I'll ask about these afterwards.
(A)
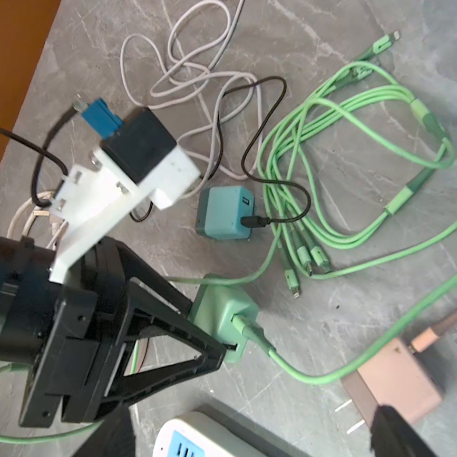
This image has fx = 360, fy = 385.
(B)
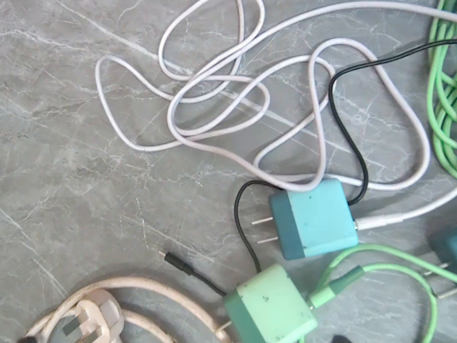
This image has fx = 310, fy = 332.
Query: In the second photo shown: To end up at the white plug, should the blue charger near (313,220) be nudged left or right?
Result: left
